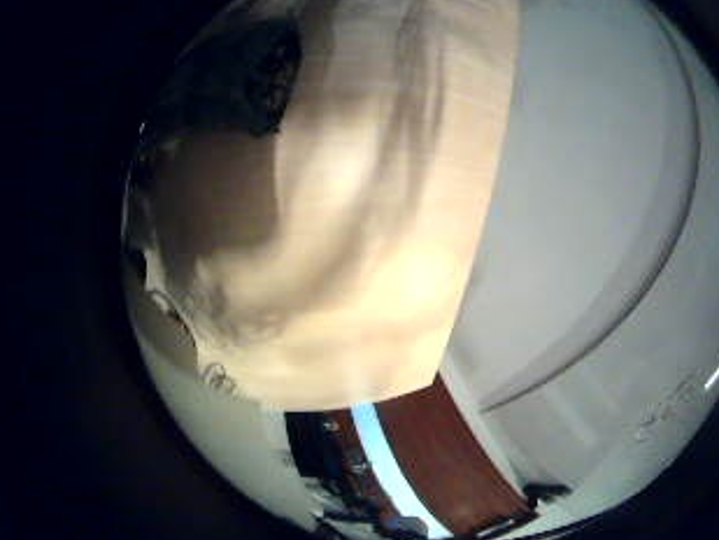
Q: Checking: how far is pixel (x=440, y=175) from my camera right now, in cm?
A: 5.1 cm
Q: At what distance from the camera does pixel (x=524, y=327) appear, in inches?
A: 17.6 in
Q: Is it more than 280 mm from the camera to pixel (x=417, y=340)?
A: no
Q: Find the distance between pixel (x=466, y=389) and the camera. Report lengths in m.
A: 1.050 m
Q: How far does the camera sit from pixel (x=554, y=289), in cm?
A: 29.7 cm
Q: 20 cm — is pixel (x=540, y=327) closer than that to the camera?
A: no
